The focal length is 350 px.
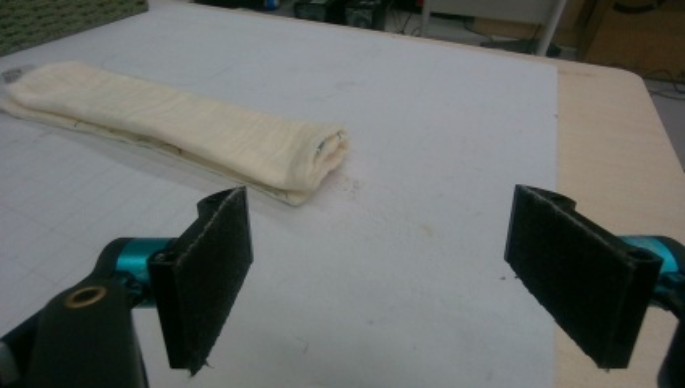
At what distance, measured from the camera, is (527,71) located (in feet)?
1.256

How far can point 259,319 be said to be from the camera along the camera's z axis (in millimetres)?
170

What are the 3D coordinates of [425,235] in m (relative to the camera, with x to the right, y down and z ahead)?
(0.050, 0.025, 0.209)

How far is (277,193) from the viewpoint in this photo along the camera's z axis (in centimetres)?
23.3

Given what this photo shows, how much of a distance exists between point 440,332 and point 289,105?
235 millimetres

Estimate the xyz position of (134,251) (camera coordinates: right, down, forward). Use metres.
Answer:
(-0.044, 0.012, 0.074)

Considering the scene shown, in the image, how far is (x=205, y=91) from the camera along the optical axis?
1.127ft

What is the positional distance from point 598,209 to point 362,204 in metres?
0.159

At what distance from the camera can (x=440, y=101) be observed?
1.090ft

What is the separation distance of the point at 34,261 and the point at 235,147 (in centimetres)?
12.9

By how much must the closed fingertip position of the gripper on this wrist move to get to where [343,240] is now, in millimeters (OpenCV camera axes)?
(-8, 21, 94)

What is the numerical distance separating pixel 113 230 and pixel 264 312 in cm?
11.2

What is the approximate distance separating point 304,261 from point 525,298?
0.384ft

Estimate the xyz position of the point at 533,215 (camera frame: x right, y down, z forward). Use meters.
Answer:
(0.050, 0.006, 0.091)

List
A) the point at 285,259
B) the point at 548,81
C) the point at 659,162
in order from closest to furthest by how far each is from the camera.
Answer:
the point at 285,259 < the point at 659,162 < the point at 548,81

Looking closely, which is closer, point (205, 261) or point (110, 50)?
point (205, 261)

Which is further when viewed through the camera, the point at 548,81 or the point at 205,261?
the point at 548,81

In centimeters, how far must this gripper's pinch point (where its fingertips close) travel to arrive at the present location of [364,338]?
7.9

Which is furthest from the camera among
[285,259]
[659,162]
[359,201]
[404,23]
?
[404,23]

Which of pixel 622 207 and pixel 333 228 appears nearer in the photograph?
pixel 333 228

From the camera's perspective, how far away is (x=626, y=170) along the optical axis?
0.272m

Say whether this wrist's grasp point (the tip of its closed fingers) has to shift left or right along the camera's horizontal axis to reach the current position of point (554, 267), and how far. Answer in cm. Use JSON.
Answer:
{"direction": "right", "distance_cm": 4.2}

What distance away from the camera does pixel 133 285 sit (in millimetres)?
69

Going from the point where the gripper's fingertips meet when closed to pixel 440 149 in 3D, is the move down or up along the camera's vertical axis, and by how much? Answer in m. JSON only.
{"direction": "up", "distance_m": 0.041}

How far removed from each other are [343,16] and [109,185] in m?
1.791

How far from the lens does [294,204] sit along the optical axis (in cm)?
22.6

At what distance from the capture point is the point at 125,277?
0.070 meters
